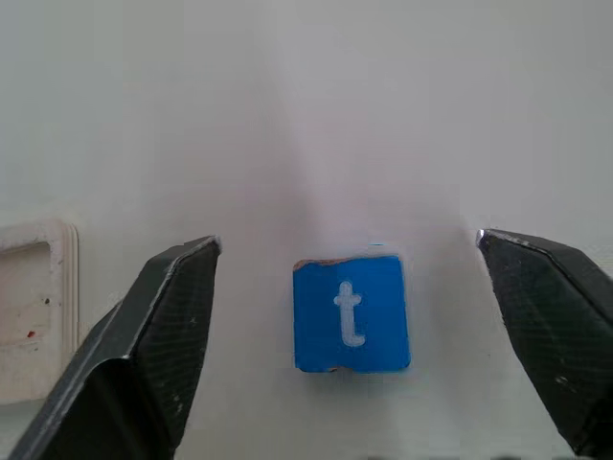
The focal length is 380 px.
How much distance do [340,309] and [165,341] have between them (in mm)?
53

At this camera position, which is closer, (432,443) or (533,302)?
(533,302)

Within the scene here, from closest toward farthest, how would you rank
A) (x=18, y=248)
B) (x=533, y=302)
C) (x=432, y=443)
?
(x=533, y=302) → (x=432, y=443) → (x=18, y=248)

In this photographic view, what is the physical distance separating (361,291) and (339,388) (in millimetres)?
31

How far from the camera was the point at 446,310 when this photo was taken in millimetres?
113

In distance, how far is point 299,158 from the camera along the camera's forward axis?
0.136 meters

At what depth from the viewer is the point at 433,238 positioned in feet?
0.394

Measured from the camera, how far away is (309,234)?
128 millimetres

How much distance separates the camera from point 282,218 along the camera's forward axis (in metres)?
0.131

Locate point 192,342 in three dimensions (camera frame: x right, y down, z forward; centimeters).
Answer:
(-2.2, 2.3, 7.7)

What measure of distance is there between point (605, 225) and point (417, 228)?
0.056m

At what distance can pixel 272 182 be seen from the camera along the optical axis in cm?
13.5

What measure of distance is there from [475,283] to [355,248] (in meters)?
0.038

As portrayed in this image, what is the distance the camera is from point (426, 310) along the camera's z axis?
0.375 ft

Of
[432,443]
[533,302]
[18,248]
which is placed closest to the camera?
[533,302]

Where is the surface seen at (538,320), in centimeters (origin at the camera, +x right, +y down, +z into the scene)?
(4.8, 1.8, 7.5)

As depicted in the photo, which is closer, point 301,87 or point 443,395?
point 443,395

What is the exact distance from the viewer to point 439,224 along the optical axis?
12.1cm

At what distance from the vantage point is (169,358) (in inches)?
2.63

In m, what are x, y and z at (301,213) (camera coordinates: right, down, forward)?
(0.000, -0.006, 0.130)

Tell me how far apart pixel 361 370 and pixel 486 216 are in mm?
62
